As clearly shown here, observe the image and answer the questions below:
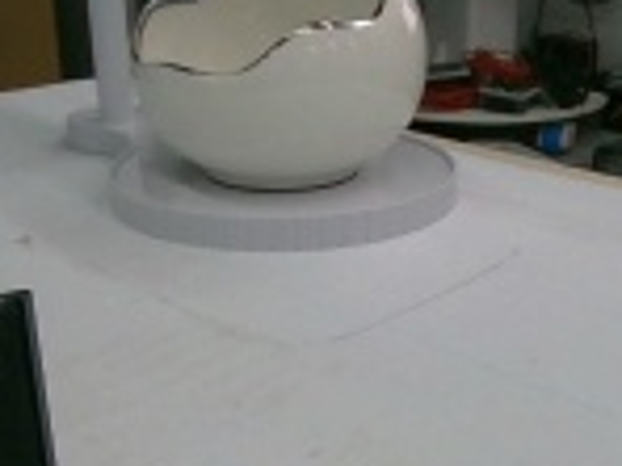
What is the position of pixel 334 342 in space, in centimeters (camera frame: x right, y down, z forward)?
(0.8, 3.7, 30.4)

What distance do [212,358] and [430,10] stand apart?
10.391ft

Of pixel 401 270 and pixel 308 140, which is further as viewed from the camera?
pixel 308 140

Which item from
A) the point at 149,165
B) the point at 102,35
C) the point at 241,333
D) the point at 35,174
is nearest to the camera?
the point at 241,333

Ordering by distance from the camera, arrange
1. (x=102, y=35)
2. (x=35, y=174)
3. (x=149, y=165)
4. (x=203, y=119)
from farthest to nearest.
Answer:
(x=102, y=35) → (x=35, y=174) → (x=149, y=165) → (x=203, y=119)

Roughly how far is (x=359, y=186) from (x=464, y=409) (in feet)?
0.573

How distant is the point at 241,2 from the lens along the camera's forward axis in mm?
471

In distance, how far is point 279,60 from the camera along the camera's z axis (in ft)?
1.204

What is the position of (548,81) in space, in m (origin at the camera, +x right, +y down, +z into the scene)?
(0.846, -0.534, 3.220)

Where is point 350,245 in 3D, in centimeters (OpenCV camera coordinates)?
(1.7, 0.6, 38.5)

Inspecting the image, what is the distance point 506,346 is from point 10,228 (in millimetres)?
233

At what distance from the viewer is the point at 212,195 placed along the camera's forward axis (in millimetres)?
414

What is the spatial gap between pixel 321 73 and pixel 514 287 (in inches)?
4.56

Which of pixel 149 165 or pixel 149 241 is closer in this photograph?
pixel 149 241

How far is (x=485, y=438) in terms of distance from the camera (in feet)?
0.803

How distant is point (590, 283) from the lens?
1.124 feet

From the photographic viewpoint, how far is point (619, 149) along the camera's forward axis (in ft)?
5.459

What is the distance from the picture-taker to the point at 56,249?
39.1cm

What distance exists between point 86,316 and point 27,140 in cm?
27.0

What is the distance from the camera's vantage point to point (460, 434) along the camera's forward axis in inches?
9.77

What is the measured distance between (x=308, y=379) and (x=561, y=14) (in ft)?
11.895

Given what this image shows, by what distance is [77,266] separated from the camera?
37.1cm
